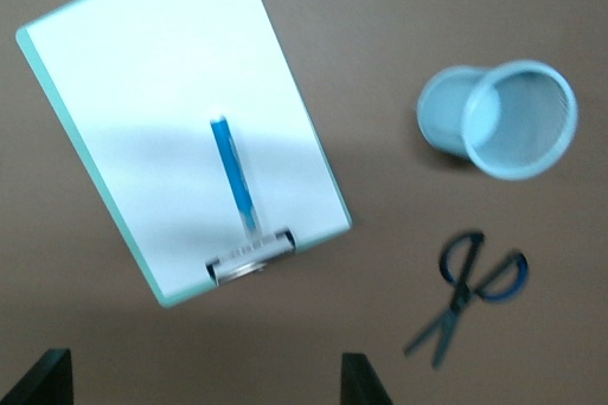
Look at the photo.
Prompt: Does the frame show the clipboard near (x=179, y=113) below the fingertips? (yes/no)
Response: no

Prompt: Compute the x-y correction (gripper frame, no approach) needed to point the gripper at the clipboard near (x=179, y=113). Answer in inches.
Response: left: 1.8 / up: 4.3

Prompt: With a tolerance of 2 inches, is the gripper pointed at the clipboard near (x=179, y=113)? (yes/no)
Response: no

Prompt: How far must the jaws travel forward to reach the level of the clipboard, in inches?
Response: 11.6

